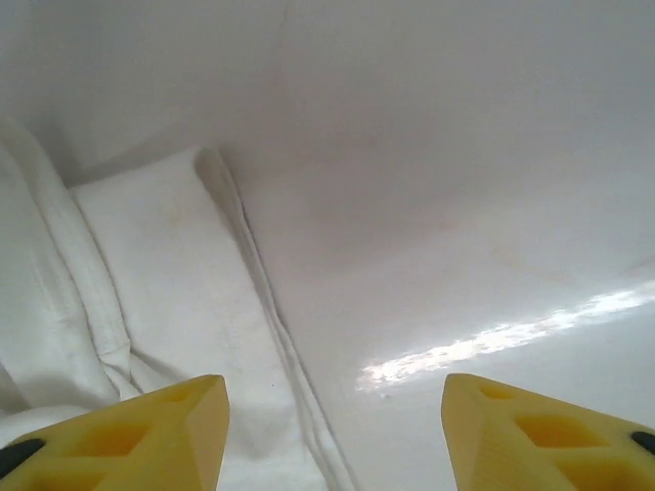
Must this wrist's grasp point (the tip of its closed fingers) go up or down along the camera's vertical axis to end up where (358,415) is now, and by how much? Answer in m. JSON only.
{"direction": "down", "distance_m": 0.036}

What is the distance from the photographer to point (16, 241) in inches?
6.33

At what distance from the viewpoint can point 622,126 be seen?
0.408 ft

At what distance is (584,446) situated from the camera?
0.062 metres

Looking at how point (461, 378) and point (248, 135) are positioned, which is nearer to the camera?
point (461, 378)

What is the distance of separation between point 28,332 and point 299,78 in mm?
152

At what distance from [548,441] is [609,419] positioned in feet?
0.036

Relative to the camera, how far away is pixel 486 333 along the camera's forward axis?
0.488 feet

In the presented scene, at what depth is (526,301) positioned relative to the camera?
0.143 m

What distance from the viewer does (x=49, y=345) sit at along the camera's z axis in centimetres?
16.8

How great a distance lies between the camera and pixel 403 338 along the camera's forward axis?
0.155 metres

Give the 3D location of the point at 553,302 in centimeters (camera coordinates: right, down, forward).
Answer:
(8.0, 2.0, 14.2)

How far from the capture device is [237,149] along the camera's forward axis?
0.484 ft

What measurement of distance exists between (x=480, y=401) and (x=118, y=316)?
6.12 inches

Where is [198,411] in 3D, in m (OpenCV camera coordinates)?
(-0.025, 0.032, 0.077)

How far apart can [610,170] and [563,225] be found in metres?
0.022

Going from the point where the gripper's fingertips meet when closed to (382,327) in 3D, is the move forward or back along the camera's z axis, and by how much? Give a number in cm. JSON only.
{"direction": "forward", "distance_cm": 6.2}

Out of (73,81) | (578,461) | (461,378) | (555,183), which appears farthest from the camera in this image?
(73,81)

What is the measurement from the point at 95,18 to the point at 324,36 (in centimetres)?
8.5

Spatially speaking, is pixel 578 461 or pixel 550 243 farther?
pixel 550 243

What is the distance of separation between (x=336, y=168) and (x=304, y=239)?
29 millimetres

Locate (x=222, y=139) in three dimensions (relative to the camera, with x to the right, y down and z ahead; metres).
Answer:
(-0.039, -0.039, 0.148)

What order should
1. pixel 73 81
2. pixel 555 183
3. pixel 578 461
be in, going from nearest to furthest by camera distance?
1. pixel 578 461
2. pixel 555 183
3. pixel 73 81

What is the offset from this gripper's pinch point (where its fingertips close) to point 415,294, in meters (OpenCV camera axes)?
(0.031, -0.017, 0.056)

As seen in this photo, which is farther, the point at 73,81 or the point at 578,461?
the point at 73,81

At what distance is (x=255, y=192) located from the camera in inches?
5.92

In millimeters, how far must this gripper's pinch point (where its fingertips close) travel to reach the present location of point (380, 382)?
73
